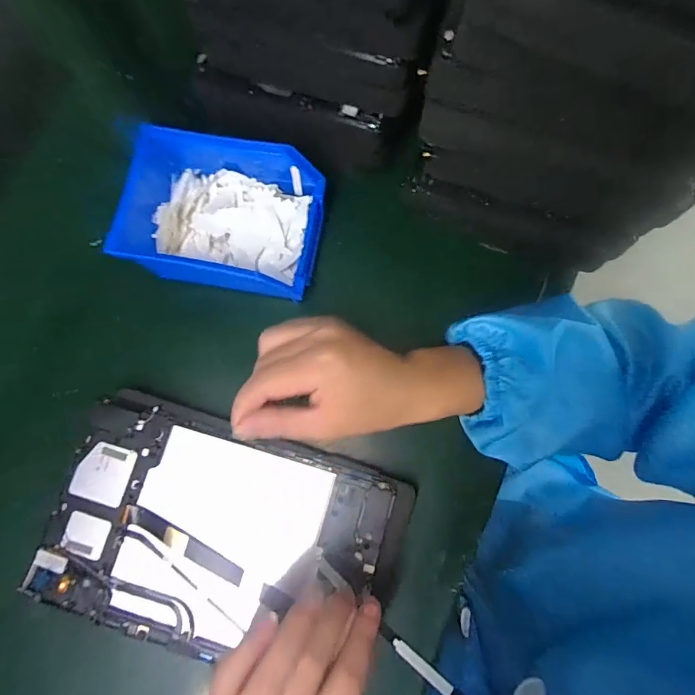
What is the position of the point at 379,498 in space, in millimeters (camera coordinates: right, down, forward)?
(23, 110, 319)

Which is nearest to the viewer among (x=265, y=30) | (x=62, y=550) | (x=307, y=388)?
(x=307, y=388)

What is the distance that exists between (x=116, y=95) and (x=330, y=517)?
333 millimetres

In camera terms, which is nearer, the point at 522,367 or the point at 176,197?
the point at 522,367

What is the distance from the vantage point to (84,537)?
0.324 meters

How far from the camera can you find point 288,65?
12.04 inches

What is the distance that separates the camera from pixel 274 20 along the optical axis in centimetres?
28.3

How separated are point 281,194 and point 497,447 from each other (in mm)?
268

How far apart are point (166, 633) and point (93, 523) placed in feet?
0.316

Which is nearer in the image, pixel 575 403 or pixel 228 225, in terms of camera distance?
pixel 575 403

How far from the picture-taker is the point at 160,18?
27.4 cm

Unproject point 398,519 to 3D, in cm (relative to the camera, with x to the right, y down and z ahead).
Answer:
(3.8, 12.7, 32.2)

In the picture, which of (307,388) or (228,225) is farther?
(228,225)

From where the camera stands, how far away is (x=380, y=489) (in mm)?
320

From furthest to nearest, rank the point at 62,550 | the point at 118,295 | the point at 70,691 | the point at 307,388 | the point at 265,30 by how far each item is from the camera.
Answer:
the point at 118,295 > the point at 70,691 > the point at 62,550 > the point at 265,30 > the point at 307,388

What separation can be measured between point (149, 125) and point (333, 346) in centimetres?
22.9

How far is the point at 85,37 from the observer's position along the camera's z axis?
0.269 meters

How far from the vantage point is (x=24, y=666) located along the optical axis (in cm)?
37.1

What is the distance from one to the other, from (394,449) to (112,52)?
33.6cm

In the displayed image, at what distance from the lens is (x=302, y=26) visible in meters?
0.285

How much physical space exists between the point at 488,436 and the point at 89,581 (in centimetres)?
30.8

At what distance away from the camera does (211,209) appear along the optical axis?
0.361 metres

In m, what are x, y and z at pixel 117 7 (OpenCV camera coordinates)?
(-0.139, -0.206, 0.264)
